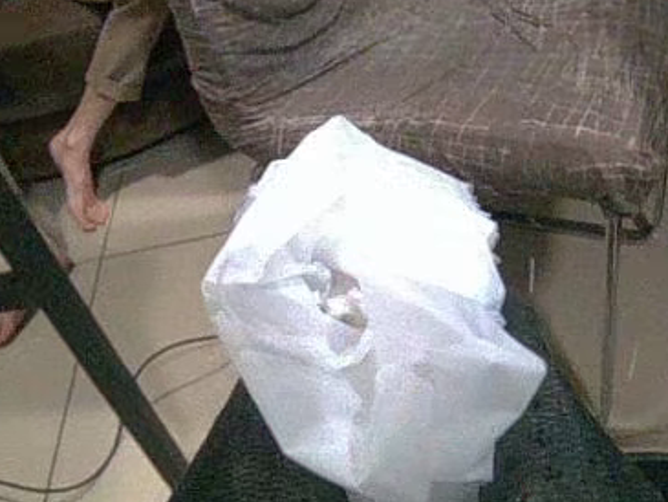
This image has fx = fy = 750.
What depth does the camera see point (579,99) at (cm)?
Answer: about 67.5 cm
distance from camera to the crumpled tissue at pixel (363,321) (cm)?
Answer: about 6.6 cm
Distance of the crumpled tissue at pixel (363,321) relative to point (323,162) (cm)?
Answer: about 1.9 cm
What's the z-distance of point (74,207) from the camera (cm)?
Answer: about 130.9 cm
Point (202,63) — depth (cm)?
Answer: about 74.6 cm
